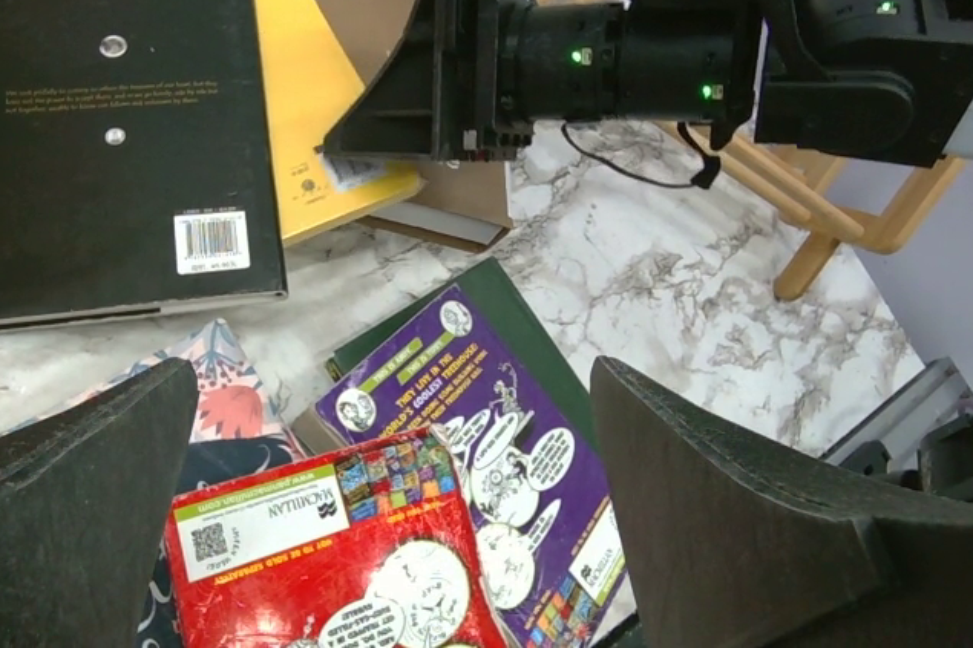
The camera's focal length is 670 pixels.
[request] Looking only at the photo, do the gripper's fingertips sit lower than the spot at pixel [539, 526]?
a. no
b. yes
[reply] a.
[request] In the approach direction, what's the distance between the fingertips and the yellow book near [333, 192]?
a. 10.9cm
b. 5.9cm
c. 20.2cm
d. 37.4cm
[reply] c.
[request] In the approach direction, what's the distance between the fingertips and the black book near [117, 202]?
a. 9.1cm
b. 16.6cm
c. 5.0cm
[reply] b.
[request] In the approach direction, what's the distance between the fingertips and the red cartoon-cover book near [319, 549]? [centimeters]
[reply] 1.3cm.
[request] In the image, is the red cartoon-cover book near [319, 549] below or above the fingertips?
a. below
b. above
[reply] a.
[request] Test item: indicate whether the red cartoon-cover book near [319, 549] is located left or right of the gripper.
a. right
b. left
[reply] b.
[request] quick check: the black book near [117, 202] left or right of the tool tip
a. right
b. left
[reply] b.
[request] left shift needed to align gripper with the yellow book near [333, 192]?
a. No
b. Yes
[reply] b.
